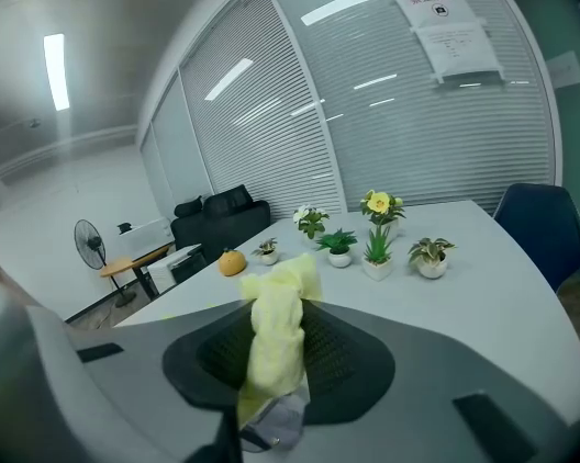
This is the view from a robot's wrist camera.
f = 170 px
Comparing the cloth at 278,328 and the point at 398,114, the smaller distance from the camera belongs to the cloth at 278,328.
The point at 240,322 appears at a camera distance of 0.079 m.
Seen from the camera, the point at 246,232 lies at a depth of 1.030 m.
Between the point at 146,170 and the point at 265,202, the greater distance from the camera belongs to the point at 146,170.
